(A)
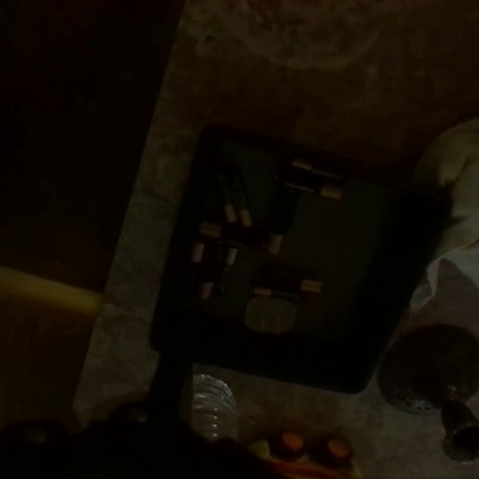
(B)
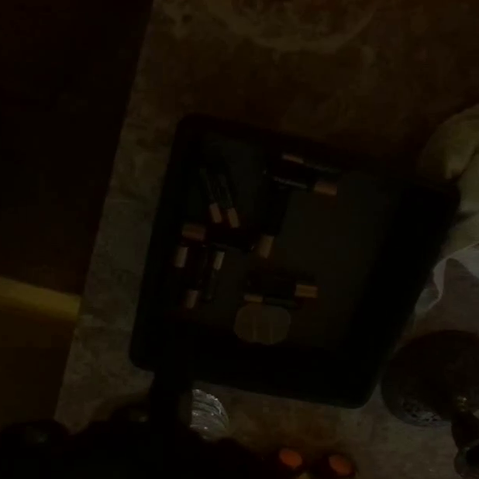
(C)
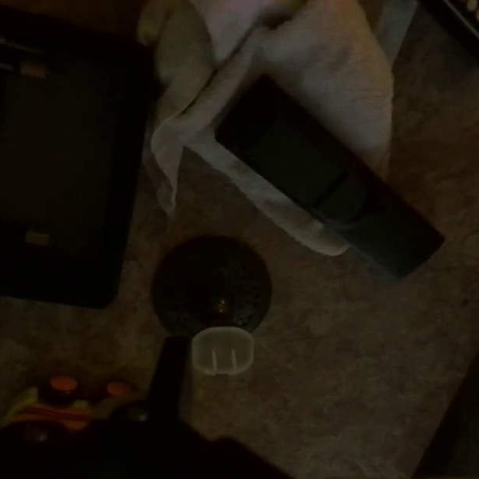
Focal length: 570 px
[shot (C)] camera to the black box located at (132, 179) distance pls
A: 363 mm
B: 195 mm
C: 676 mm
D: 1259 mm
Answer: A: 363 mm
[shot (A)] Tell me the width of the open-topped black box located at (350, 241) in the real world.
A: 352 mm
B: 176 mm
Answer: B: 176 mm
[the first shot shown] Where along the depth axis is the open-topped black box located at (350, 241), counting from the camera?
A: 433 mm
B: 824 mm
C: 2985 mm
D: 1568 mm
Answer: A: 433 mm
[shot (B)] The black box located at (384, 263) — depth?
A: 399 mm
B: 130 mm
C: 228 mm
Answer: A: 399 mm
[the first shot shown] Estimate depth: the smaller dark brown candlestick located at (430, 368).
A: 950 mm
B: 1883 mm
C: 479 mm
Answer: C: 479 mm
